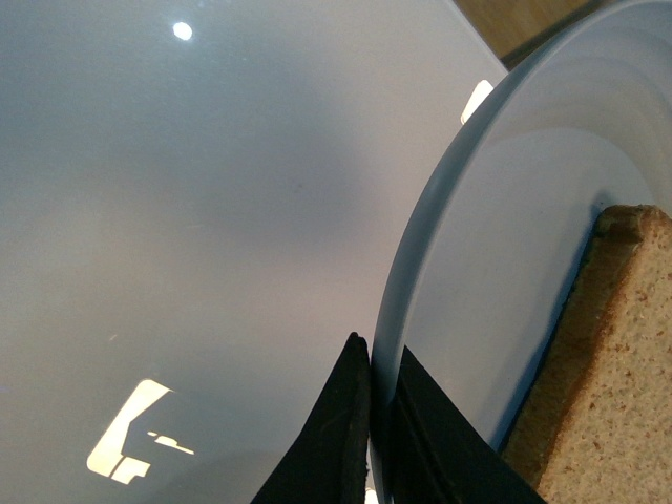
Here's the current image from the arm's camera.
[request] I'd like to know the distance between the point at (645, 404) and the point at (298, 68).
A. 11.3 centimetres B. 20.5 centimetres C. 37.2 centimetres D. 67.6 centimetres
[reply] C. 37.2 centimetres
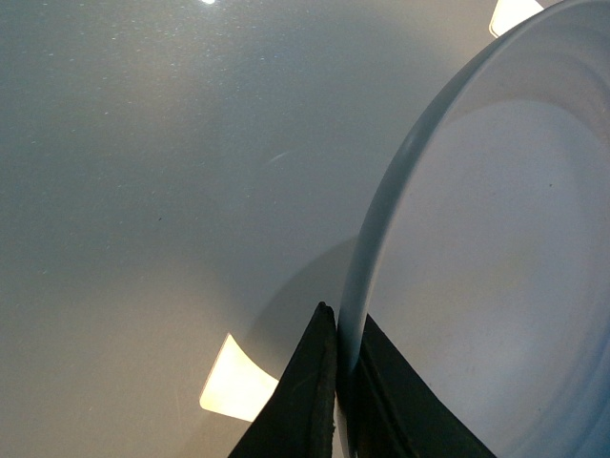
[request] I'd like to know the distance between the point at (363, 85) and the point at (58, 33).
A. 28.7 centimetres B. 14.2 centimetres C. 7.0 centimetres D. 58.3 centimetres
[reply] B. 14.2 centimetres
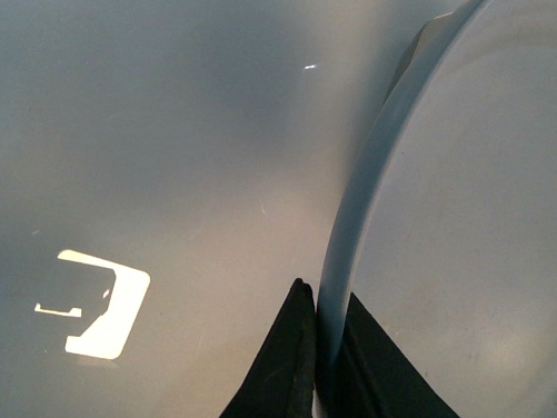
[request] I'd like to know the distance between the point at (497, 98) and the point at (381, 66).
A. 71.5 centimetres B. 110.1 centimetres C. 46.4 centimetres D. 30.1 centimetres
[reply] D. 30.1 centimetres
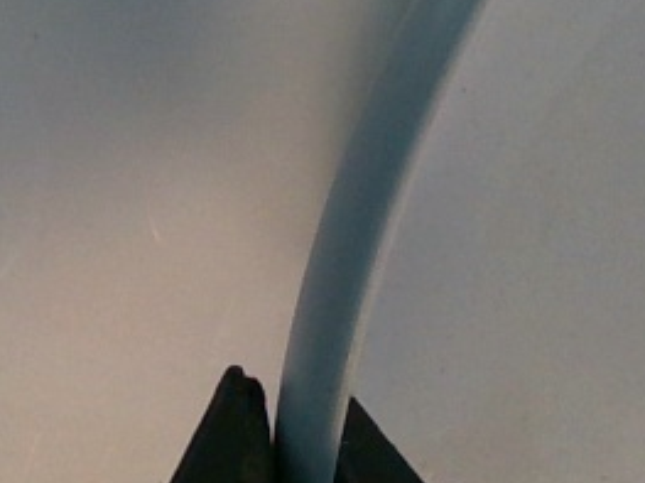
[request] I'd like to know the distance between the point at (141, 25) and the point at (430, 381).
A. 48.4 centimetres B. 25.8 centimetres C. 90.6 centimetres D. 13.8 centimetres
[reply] B. 25.8 centimetres
